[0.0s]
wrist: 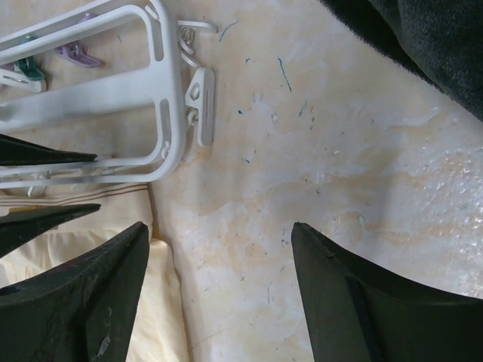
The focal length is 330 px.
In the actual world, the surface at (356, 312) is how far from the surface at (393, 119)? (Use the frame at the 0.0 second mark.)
About 0.141m.
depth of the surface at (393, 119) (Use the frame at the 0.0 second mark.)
About 0.188m.
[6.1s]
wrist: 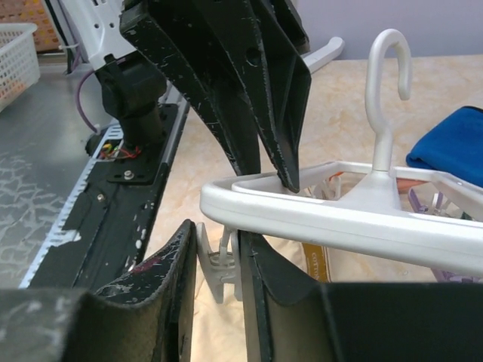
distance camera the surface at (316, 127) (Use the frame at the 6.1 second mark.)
About 0.532m.
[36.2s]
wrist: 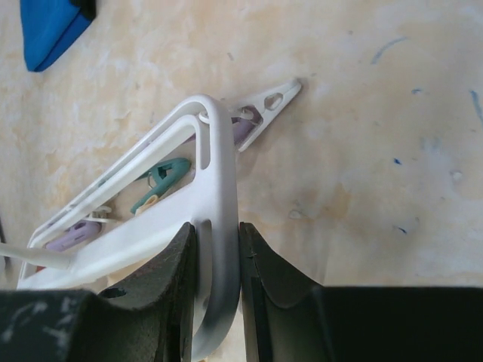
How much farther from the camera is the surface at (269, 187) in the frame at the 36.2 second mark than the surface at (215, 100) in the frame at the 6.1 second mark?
0.027m.
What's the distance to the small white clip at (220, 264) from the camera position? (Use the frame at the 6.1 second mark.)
About 0.149m.
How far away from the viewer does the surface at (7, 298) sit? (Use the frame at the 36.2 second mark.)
About 0.032m.
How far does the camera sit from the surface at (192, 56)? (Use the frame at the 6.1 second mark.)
About 0.173m.
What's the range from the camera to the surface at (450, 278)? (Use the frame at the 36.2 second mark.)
About 0.152m.
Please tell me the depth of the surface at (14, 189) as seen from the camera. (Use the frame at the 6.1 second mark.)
About 0.471m.
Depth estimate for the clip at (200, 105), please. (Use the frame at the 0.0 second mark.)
About 0.230m.
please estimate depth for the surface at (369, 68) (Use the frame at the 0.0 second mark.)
About 0.191m.
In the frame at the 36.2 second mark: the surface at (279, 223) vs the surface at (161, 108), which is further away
The surface at (161, 108).
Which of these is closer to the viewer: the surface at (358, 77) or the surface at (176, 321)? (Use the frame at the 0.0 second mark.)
The surface at (358, 77).
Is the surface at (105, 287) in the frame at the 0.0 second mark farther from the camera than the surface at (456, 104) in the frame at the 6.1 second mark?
Nope.
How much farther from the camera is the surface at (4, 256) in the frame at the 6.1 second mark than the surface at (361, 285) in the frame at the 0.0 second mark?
0.310m.
